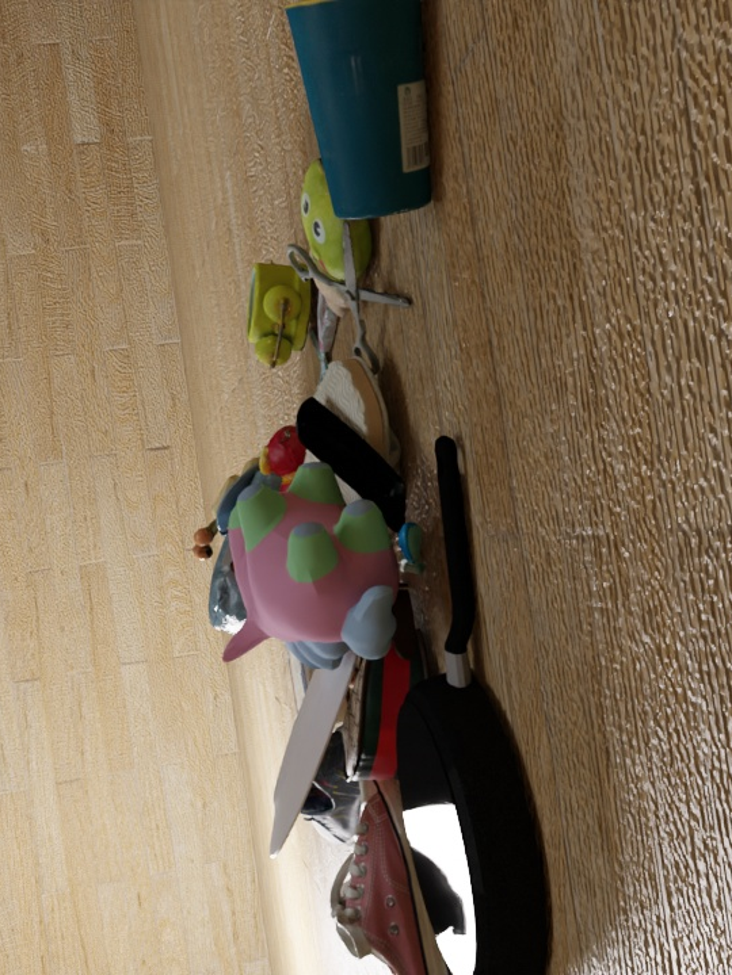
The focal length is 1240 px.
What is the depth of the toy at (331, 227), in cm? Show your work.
Endpoints: (310, 161), (346, 280)
Real size: about 9.2 cm
Apparent size = sqrt((346 - 310)^2 + (280 - 161)^2) = 124 px
Depth = focal length * real size / apparent size = 1240 * 9.2 / 124 = 92.0 cm
